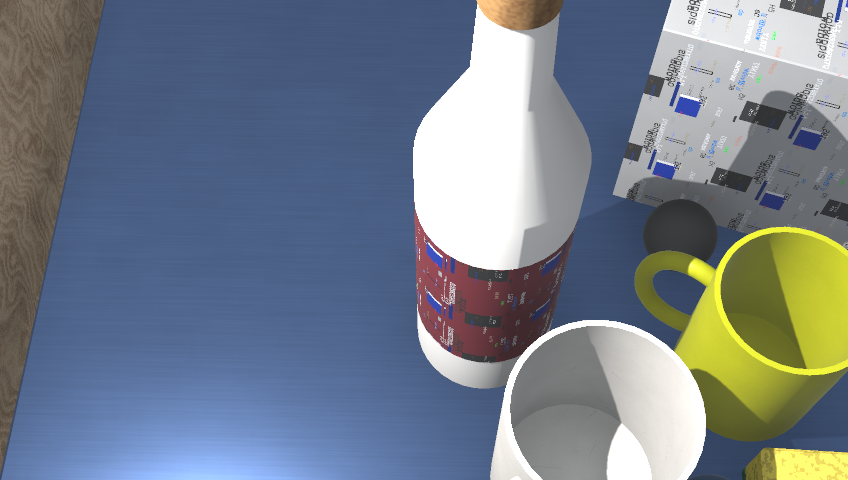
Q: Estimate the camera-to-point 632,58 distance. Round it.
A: 70 cm
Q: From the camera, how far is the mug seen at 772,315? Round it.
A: 59 cm
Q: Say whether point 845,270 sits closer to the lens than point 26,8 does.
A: yes
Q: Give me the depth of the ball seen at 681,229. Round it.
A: 59 cm
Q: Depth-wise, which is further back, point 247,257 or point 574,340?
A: point 247,257
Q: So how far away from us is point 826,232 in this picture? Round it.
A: 60 cm
